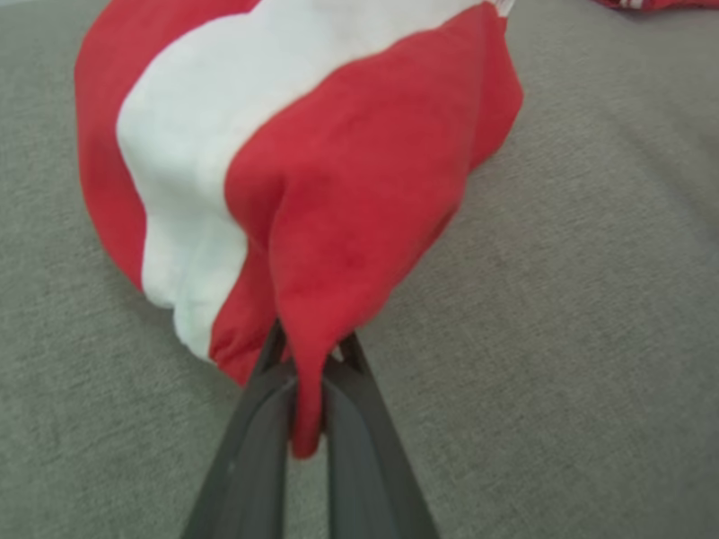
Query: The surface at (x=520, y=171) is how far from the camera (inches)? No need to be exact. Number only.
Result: 9
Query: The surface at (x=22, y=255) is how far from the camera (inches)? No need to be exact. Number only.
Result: 6
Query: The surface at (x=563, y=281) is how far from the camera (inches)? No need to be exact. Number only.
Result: 8
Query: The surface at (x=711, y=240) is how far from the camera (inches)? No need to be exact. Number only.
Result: 9
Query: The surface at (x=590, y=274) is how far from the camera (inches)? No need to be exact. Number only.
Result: 8
